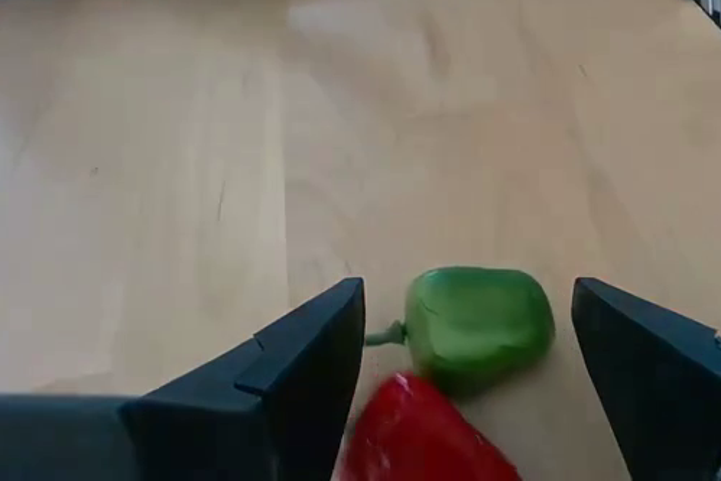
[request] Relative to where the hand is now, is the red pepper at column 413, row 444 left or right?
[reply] Left.
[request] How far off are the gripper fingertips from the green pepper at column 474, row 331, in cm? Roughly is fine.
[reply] Around 1 cm.
